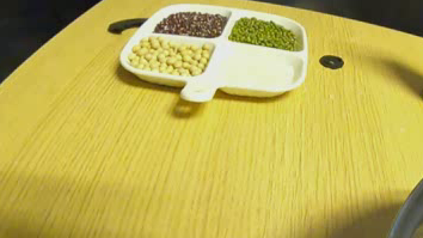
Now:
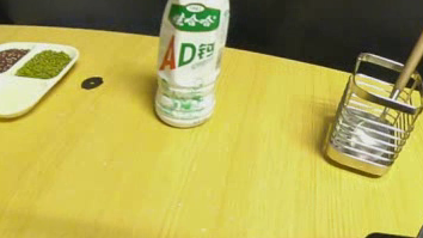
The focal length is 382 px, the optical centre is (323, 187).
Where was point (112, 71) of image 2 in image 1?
[343, 50]
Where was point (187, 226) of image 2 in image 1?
out of view
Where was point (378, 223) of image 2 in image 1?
out of view
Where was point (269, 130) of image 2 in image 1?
out of view
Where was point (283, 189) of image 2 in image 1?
out of view
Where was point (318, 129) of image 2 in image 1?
out of view
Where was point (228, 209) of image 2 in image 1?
out of view
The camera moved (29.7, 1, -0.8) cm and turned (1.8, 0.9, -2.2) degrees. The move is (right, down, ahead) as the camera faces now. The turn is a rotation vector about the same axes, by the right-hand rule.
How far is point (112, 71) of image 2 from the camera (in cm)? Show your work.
In image 1: (343, 50)
Lens distortion: too large to triangulate
Depth by eye ≈ 43.2 cm
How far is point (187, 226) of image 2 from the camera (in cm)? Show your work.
In image 1: out of view, so can't triangulate
Depth by eye ≈ 30.1 cm
